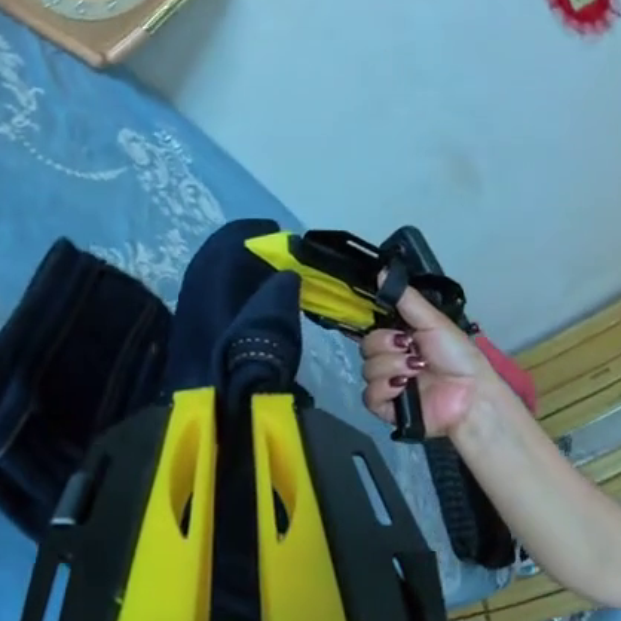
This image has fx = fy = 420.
Is distance camera to point (534,330) smaller than 400 centimeters? Yes or no?
Answer:
yes
Point (89,208) and point (562,184): which is further from the camera?
Answer:
point (562,184)
What's the z-distance of point (502,281) from the camera, in centimetres? Just the number.
Answer:
225
From the camera, how far is point (118,159), in centimetres? Just the number.
Answer:
86
Give me the range from the camera to point (489,293). Report lengths in centimetres. Just the number.
Answer:
230
Please report the distance between the lens and point (431,107). Report lengths in centimetres. Just the number.
Answer:
151
